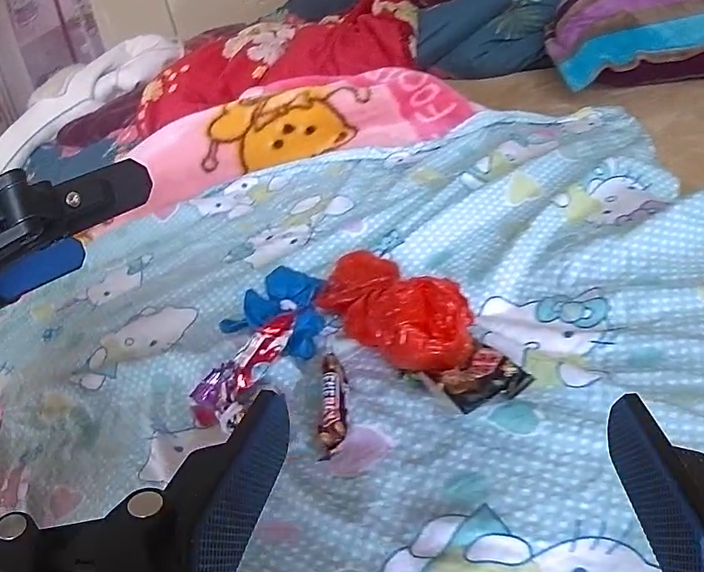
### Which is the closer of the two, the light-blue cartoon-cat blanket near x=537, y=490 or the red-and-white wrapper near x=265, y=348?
the light-blue cartoon-cat blanket

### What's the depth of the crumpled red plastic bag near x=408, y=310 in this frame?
26.8 cm

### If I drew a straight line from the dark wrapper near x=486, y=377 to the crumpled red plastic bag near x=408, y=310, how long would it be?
5.4 cm

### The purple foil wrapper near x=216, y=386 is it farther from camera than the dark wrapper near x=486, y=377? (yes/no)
yes

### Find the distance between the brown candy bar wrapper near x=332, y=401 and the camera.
28.1 cm

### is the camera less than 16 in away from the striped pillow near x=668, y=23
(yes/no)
no

